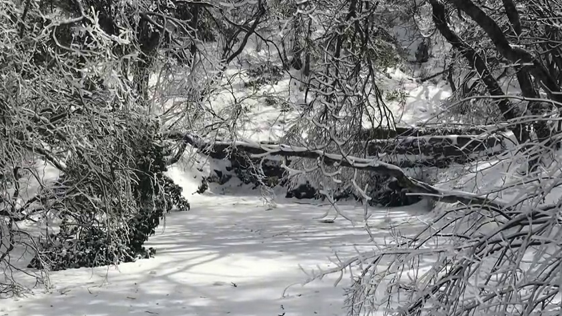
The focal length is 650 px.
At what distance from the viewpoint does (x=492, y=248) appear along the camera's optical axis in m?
3.29

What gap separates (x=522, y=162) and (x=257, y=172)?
7.94 meters

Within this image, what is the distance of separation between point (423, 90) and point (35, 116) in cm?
1259

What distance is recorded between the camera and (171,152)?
379 inches

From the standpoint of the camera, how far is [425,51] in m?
17.2

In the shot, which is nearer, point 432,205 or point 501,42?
point 501,42

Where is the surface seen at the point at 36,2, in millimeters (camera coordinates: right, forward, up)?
(-1739, 4580, 1105)

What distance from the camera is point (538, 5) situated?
7.03 meters

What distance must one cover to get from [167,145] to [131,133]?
2.18 metres

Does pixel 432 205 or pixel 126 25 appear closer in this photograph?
pixel 126 25

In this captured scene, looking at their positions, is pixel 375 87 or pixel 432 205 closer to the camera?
pixel 375 87

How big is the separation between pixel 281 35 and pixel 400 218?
417cm

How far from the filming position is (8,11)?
4.79m

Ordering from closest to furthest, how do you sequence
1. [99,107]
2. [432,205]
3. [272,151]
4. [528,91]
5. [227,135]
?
[272,151], [99,107], [528,91], [227,135], [432,205]

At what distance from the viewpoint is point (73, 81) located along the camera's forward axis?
485cm

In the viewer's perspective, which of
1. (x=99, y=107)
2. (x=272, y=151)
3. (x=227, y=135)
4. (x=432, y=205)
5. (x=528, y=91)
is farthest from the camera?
(x=432, y=205)

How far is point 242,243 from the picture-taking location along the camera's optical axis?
8.82 m

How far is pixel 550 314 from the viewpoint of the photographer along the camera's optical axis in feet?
11.2

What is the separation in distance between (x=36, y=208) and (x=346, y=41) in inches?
154

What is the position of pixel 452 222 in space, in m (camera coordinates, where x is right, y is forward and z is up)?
(0.92, 3.53, -0.35)

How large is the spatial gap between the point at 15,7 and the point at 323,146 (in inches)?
123

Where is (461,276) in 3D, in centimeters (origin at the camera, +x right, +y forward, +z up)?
(90, 327, -59)

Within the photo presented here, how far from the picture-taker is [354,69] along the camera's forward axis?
6192mm
